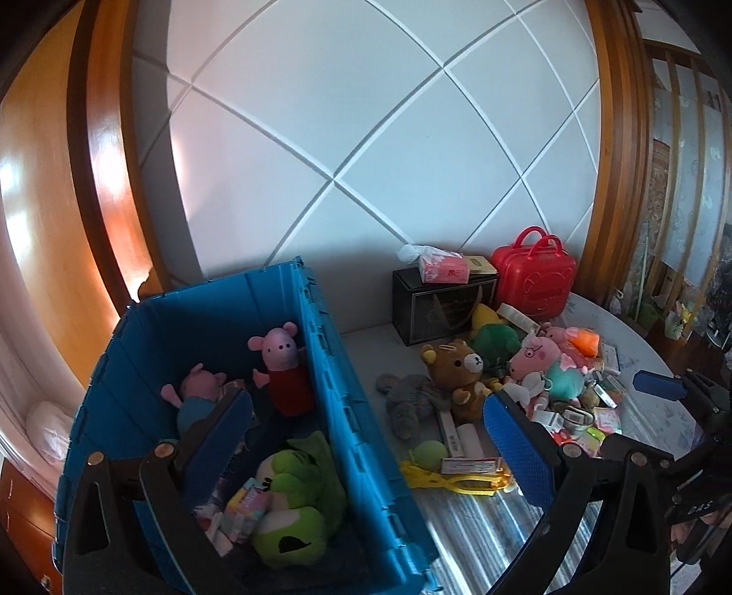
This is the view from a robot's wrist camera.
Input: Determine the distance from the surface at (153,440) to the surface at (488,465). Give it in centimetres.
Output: Just about 60.9 cm.
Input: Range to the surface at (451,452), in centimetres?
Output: It's 46.4 cm away.
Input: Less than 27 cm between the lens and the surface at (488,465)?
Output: No.
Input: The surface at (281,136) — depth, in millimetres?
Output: Roughly 507 mm from the viewpoint.
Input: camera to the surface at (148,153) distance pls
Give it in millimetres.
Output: Estimated at 411 mm.
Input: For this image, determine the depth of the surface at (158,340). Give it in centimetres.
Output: The depth is 50.8 cm.
